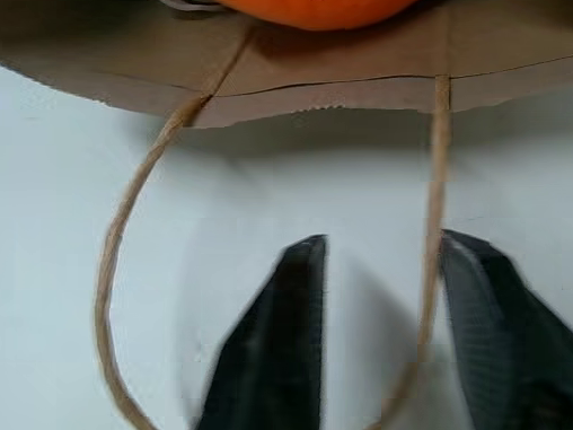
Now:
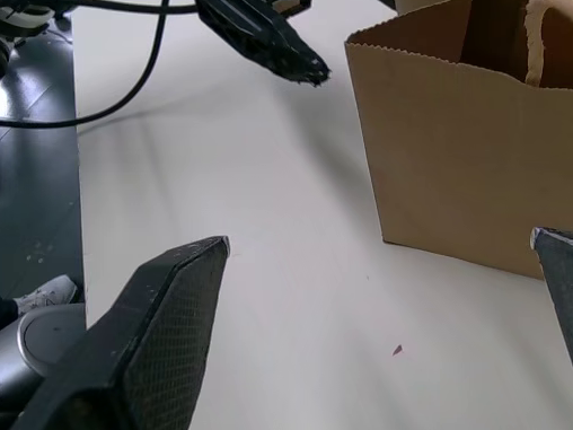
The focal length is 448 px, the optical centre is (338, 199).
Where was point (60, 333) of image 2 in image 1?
out of view
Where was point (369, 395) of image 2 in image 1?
out of view
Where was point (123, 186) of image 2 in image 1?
out of view
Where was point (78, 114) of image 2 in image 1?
out of view
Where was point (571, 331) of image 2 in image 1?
on the gripper
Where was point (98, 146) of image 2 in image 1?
out of view
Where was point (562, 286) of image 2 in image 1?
on the gripper
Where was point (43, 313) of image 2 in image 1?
out of view
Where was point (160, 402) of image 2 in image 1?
on the gripper
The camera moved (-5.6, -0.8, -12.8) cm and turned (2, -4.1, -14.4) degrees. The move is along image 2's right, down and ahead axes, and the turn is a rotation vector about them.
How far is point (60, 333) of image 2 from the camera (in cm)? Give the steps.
Same point in image 1: out of view, so can't triangulate
Depth ≈ 38.1 cm
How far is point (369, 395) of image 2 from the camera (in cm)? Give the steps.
Same point in image 1: out of view, so can't triangulate
Depth ≈ 21.4 cm
